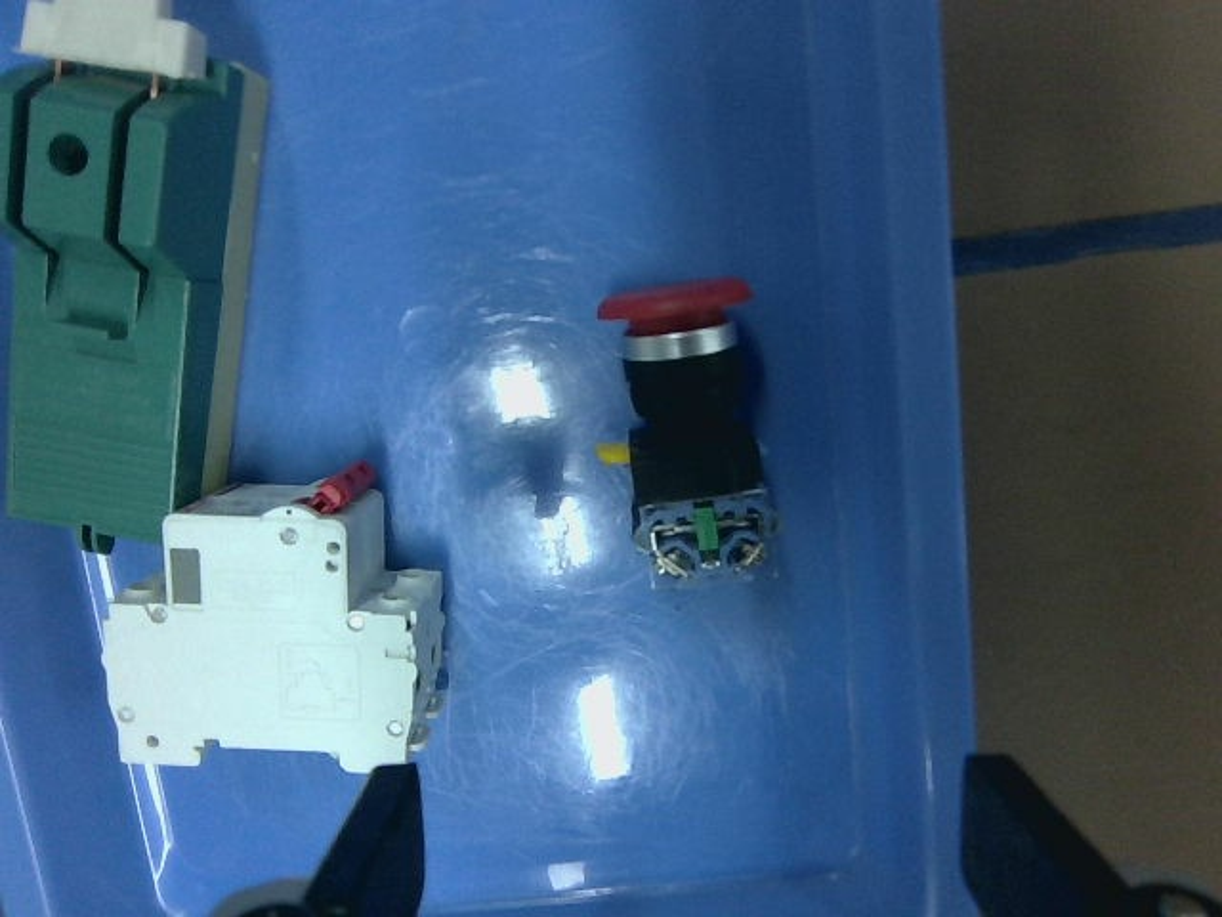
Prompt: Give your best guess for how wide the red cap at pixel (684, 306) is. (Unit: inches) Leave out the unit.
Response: 0.5

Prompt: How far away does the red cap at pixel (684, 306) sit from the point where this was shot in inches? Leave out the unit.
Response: 8.2

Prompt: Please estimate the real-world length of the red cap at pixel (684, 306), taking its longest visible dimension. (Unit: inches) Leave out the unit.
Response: 1.4

